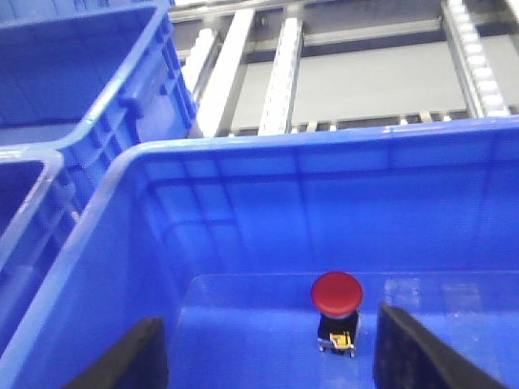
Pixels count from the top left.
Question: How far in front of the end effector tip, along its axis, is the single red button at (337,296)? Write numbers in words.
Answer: twenty-one centimetres

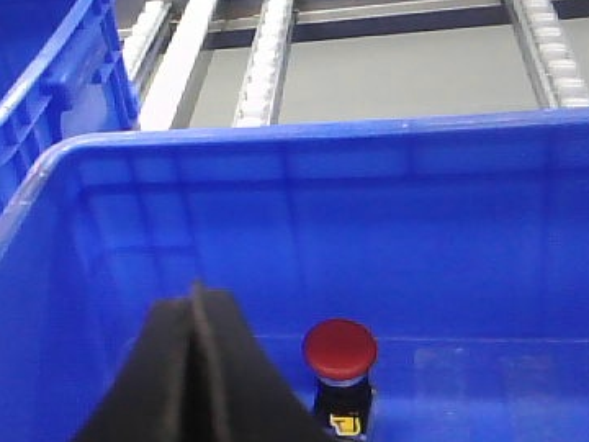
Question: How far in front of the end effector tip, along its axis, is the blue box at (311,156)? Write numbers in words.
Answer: thirty-two centimetres

